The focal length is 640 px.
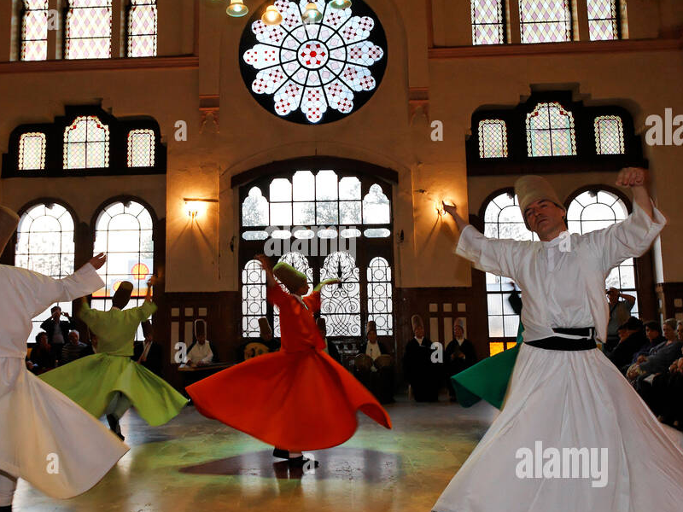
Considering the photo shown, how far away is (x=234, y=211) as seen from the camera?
11493 millimetres

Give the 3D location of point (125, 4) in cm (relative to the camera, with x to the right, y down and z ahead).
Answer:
(-406, -470, 1207)

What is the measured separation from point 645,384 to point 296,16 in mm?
8822

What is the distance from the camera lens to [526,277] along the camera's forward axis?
9.58 feet

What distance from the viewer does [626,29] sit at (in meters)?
11.9

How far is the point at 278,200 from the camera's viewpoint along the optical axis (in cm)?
1172

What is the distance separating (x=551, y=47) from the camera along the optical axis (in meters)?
11.6

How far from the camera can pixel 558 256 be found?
2.89 meters

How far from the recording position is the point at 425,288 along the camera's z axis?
11.0 metres

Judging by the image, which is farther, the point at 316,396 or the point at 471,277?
the point at 471,277

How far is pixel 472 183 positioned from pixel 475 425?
233 inches

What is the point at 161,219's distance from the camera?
11801 mm

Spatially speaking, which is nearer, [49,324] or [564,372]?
[564,372]

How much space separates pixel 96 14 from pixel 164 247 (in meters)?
4.62

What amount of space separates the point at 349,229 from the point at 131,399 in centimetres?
665

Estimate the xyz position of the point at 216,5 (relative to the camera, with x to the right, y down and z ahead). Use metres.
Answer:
(-2.25, -4.47, 11.61)

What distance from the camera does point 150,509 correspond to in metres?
3.61

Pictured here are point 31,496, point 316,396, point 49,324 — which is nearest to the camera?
point 31,496

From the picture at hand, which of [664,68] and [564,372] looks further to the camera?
[664,68]

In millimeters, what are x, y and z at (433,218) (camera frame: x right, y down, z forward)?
(1556, -624, 11119)

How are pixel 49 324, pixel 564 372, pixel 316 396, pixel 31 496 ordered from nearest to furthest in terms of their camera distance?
pixel 564 372 → pixel 31 496 → pixel 316 396 → pixel 49 324

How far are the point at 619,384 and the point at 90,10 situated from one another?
12.2m

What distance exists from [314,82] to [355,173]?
183 cm
